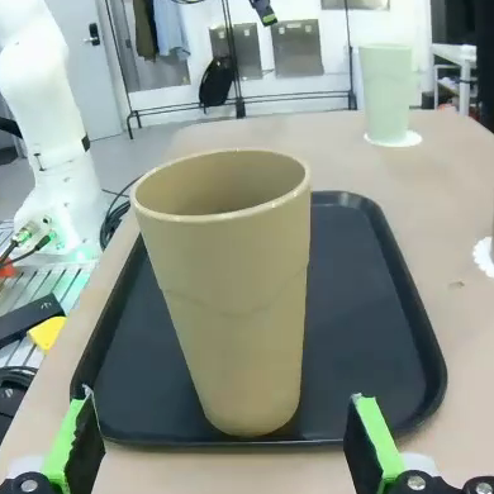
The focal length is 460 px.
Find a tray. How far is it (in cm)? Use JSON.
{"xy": [370, 341], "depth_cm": 33.0}
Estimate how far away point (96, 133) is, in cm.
389.7
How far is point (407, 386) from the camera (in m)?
0.287
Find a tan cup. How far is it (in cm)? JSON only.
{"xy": [224, 217], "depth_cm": 18.1}
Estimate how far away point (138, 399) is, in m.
0.316
